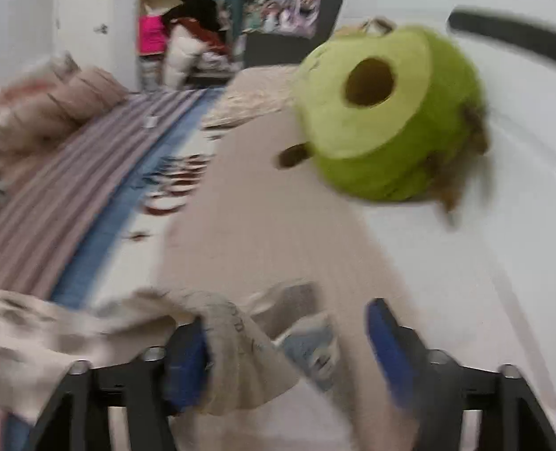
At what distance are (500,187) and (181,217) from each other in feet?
1.423

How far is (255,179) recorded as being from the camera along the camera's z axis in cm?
40.6

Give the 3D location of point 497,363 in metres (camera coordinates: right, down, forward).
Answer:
(0.176, 0.112, 0.146)

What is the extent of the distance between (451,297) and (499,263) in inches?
4.83

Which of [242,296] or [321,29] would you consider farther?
[321,29]

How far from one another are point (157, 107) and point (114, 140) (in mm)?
292

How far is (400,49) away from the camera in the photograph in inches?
11.52

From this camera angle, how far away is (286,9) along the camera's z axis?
199.1 cm

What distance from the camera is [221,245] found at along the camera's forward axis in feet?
0.992

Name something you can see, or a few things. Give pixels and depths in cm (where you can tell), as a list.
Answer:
- green avocado plush (387, 125): 30.5 cm
- white headboard (542, 196)

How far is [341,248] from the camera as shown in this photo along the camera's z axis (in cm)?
27.8

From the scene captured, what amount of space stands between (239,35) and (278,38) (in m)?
1.545

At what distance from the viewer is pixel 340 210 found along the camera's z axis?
34.0cm

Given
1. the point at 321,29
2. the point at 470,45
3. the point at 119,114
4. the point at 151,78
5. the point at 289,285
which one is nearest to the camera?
the point at 289,285

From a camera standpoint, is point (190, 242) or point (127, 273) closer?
point (190, 242)

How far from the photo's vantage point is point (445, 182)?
28.5 centimetres

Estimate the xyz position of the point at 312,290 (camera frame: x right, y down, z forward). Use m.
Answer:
(0.029, 0.055, 0.228)

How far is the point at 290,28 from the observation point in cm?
108.6
